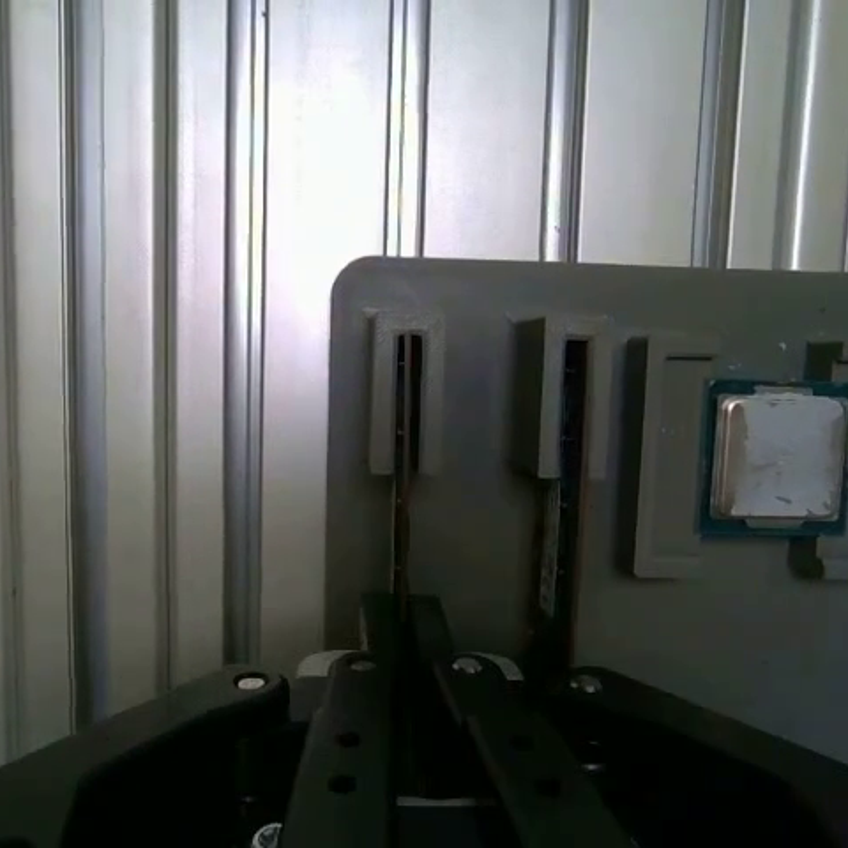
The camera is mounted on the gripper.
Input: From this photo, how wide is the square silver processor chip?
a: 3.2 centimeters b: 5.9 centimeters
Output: a
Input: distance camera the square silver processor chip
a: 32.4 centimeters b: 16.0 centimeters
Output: b
